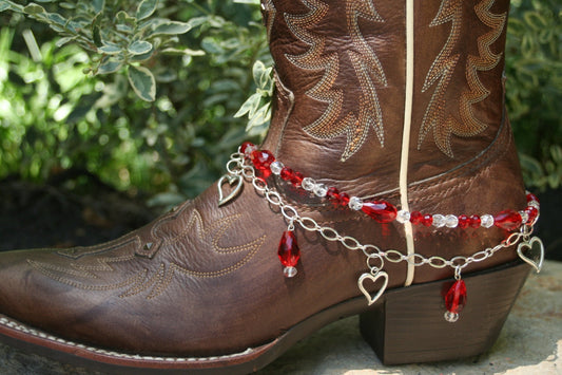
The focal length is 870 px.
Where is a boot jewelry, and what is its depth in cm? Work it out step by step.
Position in the image: (380, 212)
Edge pixels: (218, 187), (541, 266)
Span in pixels = √((541 - 218)² + (266 - 187)²) = 333 px
Actual span ≈ 15.1 cm
Depth = focal length × actual span / span in pixels = 870 × 15.1 / 333 = 39.5 cm
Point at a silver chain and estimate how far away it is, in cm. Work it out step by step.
Position in the image: (366, 248)
Edge pixels: (229, 172), (528, 240)
Span in pixels = √((528 - 229)² + (240 - 172)²) = 307 px
Actual span ≈ 14.0 cm
Depth = focal length × actual span / span in pixels = 870 × 14.0 / 307 = 39.7 cm
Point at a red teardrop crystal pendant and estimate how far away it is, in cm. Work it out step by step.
Position in the image: (289, 252)
Edge pixels: (287, 230), (290, 277)
Span in pixels = √((290 - 287)² + (277 - 230)²) = 47 px
Actual span ≈ 2.1 cm
Depth = focal length × actual span / span in pixels = 870 × 2.1 / 47 = 38.9 cm
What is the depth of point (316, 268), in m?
0.391
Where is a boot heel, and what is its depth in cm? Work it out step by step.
Position in the image: (427, 323)
Edge pixels: (368, 342), (522, 285)
Span in pixels = √((522 - 368)² + (342 - 285)²) = 164 px
Actual span ≈ 7.8 cm
Depth = focal length × actual span / span in pixels = 870 × 7.8 / 164 = 41.4 cm
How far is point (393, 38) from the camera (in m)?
0.371
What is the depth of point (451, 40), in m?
0.376
